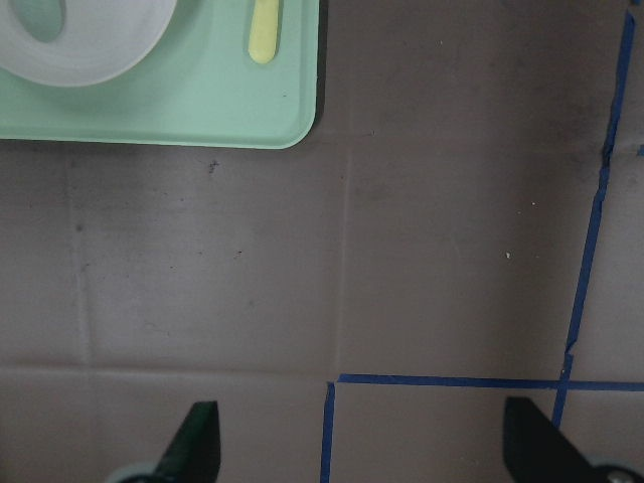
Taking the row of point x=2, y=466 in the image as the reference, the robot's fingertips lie above it.
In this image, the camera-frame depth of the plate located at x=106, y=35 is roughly 39 cm.
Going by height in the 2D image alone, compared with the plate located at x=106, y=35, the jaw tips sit lower.
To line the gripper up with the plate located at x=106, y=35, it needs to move 20 cm to the left.
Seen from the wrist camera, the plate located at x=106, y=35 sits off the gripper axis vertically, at 21 cm up.
